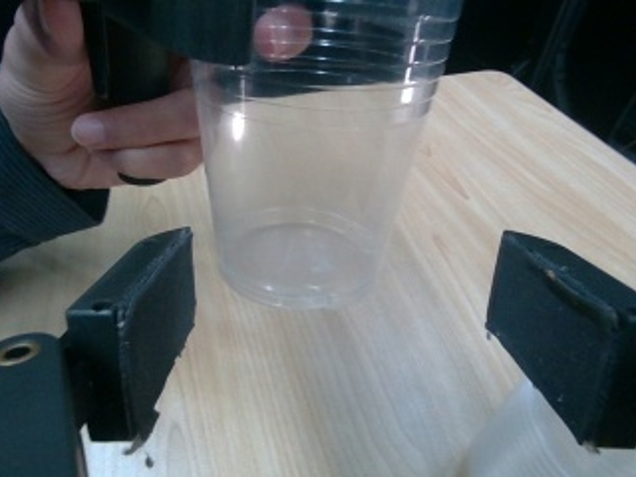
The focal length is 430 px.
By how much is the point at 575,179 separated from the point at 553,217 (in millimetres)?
71

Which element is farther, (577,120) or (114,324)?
(577,120)

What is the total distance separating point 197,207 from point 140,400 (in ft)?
1.060

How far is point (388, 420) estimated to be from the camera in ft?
0.846

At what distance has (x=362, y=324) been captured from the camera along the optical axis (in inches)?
11.99

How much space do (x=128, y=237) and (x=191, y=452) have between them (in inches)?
7.44

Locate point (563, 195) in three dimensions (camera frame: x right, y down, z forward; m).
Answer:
(0.230, -0.040, 0.415)

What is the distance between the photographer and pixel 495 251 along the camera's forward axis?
360 mm

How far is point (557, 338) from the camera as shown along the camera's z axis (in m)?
0.084

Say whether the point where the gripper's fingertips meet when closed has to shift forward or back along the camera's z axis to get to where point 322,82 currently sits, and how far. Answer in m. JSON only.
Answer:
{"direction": "back", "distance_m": 0.026}

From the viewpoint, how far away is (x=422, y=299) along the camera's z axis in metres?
0.323

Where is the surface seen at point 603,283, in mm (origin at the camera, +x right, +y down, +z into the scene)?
(51, 8, 79)

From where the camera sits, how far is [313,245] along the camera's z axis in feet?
0.370

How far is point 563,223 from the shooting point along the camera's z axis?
0.388m

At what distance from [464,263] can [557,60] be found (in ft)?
4.156

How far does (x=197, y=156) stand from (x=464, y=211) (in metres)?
0.281

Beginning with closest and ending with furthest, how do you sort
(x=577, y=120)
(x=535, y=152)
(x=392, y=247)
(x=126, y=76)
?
(x=126, y=76) < (x=392, y=247) < (x=535, y=152) < (x=577, y=120)

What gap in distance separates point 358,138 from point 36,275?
0.326 meters

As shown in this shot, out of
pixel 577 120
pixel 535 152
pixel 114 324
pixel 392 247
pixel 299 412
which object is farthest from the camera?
pixel 577 120

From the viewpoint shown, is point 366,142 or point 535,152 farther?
point 535,152

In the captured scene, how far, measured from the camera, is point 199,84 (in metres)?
0.101

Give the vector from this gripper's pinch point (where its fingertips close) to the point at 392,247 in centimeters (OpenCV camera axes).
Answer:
(5.7, 0.1, 24.6)

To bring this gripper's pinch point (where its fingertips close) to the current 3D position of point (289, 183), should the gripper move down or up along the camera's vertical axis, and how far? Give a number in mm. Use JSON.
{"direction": "up", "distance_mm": 19}

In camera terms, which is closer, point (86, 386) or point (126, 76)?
point (86, 386)

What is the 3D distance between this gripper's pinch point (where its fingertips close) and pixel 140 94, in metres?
0.115

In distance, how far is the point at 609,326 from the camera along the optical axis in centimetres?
7.1

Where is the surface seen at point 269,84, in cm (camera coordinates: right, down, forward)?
(-1.0, -3.2, 8.8)
